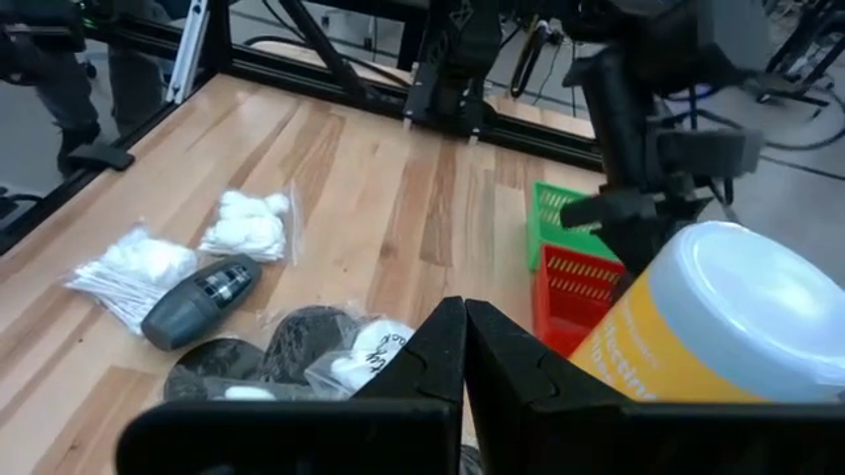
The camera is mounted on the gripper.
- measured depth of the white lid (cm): 21.5
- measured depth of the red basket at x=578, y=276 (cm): 47.3
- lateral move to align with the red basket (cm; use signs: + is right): 15.9
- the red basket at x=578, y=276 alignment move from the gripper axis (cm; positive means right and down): [15.9, 14.8]
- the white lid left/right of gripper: right
